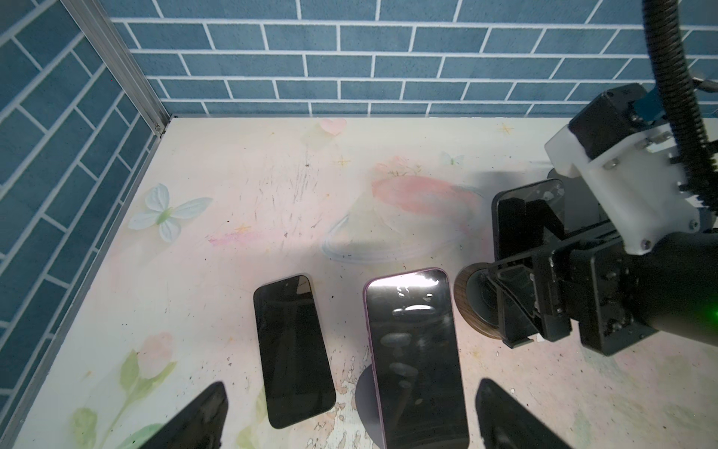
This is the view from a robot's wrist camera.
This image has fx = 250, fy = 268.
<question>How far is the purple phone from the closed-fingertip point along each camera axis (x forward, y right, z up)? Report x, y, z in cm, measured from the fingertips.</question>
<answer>(10.4, 5.0, -2.6)</answer>
